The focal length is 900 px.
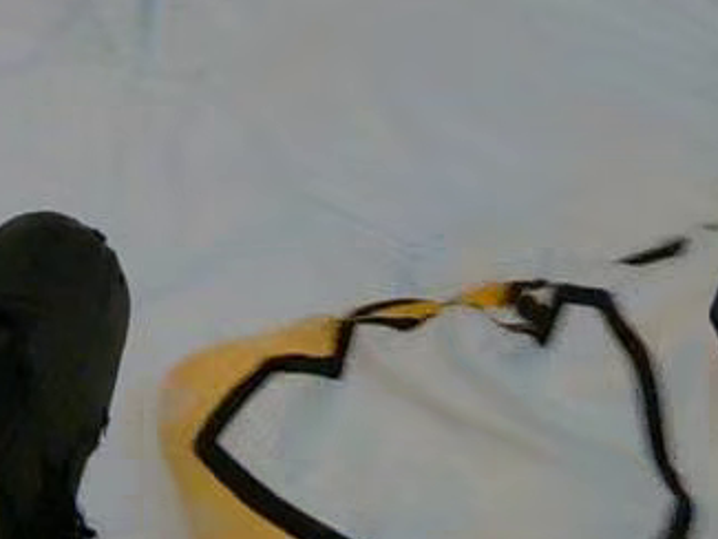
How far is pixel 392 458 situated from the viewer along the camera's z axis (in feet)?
0.707

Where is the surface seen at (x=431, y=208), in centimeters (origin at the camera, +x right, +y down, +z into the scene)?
(2.4, -2.0, 29.0)

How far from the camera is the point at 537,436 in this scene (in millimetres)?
224

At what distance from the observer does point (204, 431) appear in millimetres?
218

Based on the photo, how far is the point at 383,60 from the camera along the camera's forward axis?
1.105 ft

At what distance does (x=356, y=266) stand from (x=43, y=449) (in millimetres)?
201

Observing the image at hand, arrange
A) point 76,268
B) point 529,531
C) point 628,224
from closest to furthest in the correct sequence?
point 76,268 < point 529,531 < point 628,224

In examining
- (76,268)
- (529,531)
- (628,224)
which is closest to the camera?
(76,268)

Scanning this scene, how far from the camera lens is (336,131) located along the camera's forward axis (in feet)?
1.022

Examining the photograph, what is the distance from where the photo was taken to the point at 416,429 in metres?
0.221

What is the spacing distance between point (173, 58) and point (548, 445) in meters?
0.199

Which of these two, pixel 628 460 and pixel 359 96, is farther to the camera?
pixel 359 96

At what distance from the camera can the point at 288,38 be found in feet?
1.122

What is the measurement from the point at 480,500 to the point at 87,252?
14.1 cm

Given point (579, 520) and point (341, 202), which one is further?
point (341, 202)

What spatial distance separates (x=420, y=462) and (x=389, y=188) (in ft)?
0.351

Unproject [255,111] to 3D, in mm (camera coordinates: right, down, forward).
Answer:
(-37, -56, 316)

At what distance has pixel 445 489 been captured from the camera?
0.696 ft

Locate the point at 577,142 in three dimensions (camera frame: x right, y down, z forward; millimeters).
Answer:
(77, -45, 314)

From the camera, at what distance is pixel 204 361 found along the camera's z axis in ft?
0.761

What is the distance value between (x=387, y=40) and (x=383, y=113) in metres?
0.042

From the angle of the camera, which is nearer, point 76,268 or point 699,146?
point 76,268

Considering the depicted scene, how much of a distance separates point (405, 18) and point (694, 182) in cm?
12.9
